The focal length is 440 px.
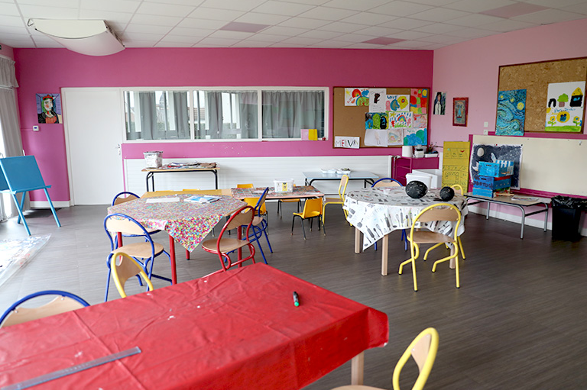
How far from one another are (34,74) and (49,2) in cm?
342

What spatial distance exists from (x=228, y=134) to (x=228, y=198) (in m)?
4.11

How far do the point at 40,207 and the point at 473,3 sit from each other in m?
7.73

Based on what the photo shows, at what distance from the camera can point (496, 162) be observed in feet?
22.9

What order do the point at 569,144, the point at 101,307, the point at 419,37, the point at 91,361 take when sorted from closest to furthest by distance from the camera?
1. the point at 91,361
2. the point at 101,307
3. the point at 569,144
4. the point at 419,37

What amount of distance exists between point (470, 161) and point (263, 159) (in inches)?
149

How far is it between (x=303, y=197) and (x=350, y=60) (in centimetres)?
412

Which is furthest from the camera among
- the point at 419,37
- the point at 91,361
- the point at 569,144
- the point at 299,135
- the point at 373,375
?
the point at 299,135

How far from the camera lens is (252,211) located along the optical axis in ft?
13.8

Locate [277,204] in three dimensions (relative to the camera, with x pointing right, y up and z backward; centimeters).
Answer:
(-29, -17, -826)

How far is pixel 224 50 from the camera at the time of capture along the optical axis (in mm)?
8276

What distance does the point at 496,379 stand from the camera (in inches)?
107

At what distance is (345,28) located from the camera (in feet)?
21.9

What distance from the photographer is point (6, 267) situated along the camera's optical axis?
15.7ft

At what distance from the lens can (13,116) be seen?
7.59m

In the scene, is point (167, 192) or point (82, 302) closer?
point (82, 302)

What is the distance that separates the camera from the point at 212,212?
4070 mm

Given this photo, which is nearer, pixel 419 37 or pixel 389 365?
pixel 389 365

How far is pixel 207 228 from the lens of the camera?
152 inches

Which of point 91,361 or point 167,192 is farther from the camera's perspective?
point 167,192

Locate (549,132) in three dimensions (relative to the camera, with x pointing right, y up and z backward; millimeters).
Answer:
(3707, 906, -6362)

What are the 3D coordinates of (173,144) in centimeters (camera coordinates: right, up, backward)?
(-228, 96, -846)

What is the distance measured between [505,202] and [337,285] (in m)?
3.33
